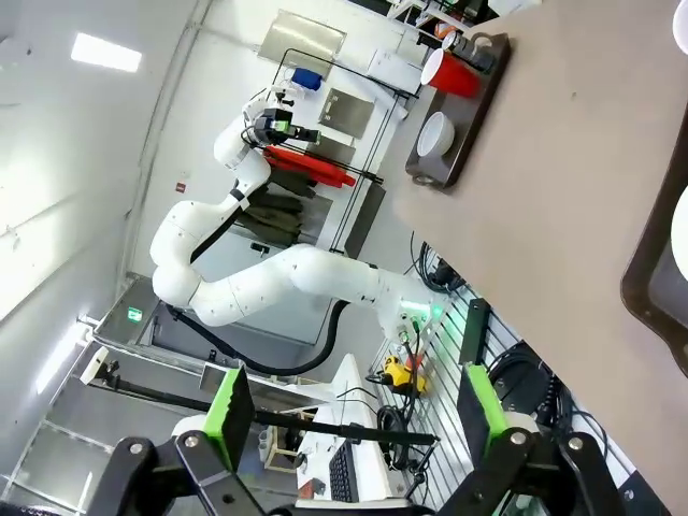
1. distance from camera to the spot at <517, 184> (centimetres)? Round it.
The depth is 59 cm.
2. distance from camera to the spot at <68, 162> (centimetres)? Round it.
The depth is 267 cm.
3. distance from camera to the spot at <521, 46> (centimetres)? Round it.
The depth is 66 cm.
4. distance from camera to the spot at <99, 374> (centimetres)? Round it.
The depth is 56 cm.
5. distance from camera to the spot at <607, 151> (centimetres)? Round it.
The depth is 41 cm.
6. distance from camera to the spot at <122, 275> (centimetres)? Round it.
The depth is 415 cm.
